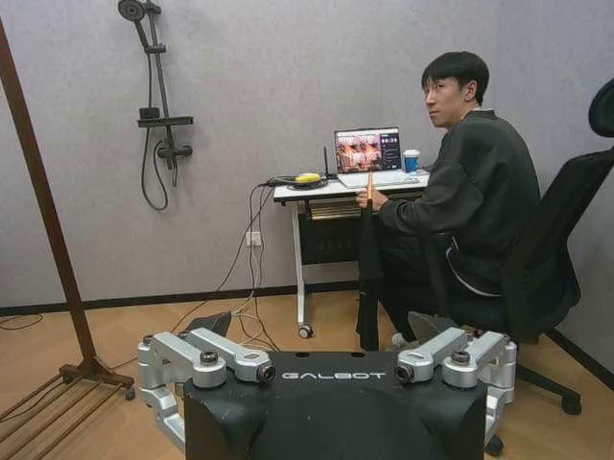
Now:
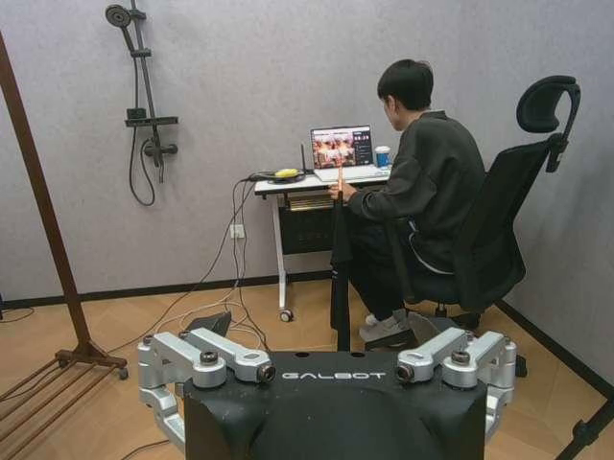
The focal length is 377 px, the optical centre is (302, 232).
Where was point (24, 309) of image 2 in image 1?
[32, 315]
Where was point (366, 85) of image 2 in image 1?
[395, 84]
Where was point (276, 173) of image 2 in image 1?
[297, 178]
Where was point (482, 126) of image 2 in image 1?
[523, 129]
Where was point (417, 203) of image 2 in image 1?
[460, 215]
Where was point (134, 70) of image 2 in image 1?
[148, 67]
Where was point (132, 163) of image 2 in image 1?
[145, 165]
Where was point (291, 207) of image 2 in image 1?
[312, 215]
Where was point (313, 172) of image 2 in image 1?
[336, 176]
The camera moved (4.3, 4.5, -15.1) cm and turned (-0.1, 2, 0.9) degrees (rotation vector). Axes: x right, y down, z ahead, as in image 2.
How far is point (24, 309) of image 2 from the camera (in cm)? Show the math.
Match in image 1: (32, 315)
Lens distortion: small
With the camera's turn undone = (32, 315) rotated by (0.1, -2, -0.9) degrees = (13, 321)
Parallax in y = 321 - 309 = 12 px
Pixels from centre = 321 - 232 = 89 px
Depth = (focal length * move down - pixels from centre * move ahead) / parallax = (377 * 4.5 - 89 * (-15.1)) / 12 = (1696.5 - (-1343.9)) / 12 = 3040.4 / 12 = 253.4 cm
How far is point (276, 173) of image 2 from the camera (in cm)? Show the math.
Match in image 1: (297, 178)
Lens distortion: small
With the camera's turn undone = (297, 178) rotated by (0.1, -2, -0.9) degrees = (283, 177)
Parallax in x = 283 - 276 = 7 px, too small to triangulate
Depth ≈ 206.4 cm
